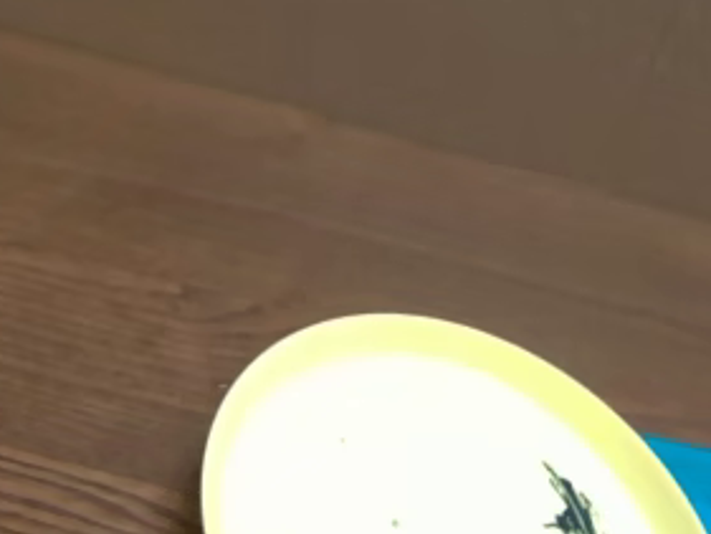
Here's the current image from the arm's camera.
What distance separates the spot at pixel x=441, y=355 from the camera? Give it in cm. Answer in JSON. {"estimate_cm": 35.3}
How far back from the lens is the spot at pixel x=312, y=340? Give it in cm. Answer in JSON. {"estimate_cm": 32.4}
The spot at pixel x=651, y=373 — depth? Give it in cm. Answer in JSON. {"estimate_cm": 44.2}
What's the depth to the spot at pixel x=284, y=165? Give it in cm. Answer in JSON. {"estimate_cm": 53.0}
Of the two, the spot at pixel x=482, y=391 and the spot at pixel x=198, y=132, which one is farther back? Answer in JSON. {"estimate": "spot at pixel x=198, y=132"}
